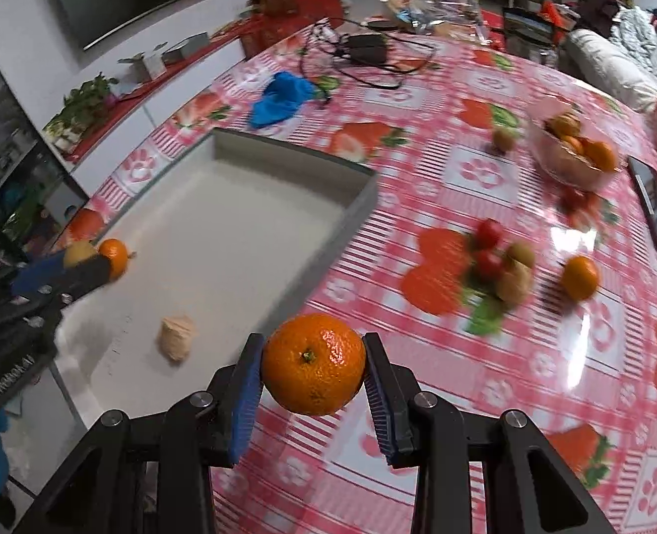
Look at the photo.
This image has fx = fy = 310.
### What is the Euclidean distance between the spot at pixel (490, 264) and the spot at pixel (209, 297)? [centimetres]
20.4 centimetres

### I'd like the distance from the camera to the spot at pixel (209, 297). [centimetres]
21.8 centimetres

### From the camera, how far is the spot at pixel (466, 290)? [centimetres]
19.8 centimetres

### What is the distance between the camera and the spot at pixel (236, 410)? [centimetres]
7.0 centimetres

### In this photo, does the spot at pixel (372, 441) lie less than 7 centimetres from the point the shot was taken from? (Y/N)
N

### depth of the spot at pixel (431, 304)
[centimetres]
19.7 centimetres

